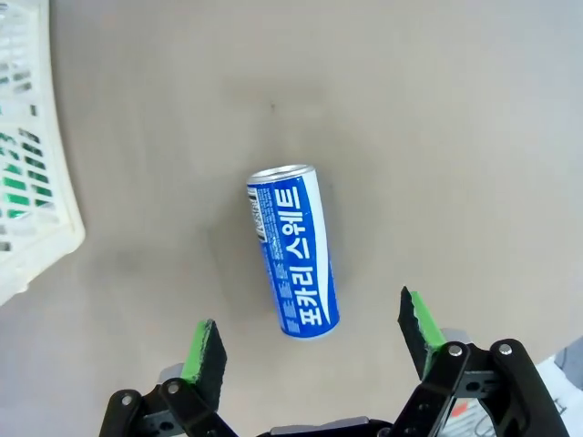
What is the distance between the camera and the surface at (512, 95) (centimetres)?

Seen from the camera, the surface at (512, 95) lies at a depth of 27.0 centimetres.

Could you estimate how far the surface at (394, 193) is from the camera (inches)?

The camera is separated from the surface at (394, 193) by 11.0 inches.

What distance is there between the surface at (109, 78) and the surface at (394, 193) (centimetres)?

From the surface at (109, 78) to the surface at (394, 193) it is 26.5 centimetres.

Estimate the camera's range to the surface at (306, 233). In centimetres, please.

Looking through the camera, the surface at (306, 233) is about 22.8 centimetres away.

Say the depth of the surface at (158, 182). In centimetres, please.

The distance from the camera to the surface at (158, 182) is 25.4 centimetres.

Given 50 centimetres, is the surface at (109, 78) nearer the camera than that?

Yep

